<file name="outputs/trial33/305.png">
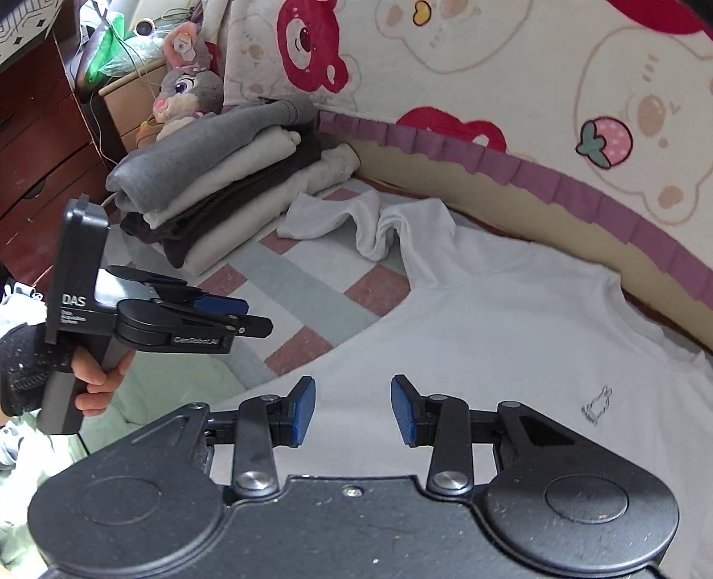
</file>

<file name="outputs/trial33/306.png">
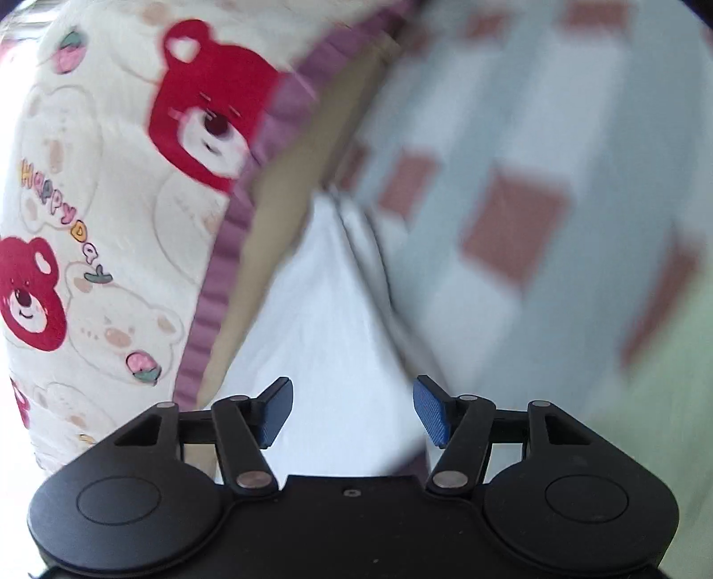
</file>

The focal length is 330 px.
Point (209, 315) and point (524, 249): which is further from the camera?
Point (209, 315)

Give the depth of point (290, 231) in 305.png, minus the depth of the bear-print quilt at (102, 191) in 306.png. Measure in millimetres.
177 mm

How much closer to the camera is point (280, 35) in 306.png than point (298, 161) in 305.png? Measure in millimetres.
274 mm

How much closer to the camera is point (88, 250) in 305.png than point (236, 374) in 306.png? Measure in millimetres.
386 mm

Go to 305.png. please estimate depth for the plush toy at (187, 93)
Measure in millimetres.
624 mm

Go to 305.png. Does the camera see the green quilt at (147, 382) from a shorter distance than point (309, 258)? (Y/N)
Y

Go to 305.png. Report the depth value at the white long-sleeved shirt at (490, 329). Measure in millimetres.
345 mm

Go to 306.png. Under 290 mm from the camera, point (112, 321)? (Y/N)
N

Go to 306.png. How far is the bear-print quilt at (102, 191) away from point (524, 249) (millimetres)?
506 mm

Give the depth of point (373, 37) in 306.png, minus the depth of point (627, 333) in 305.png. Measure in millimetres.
84 mm

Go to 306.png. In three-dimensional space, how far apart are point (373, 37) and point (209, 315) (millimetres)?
507 mm

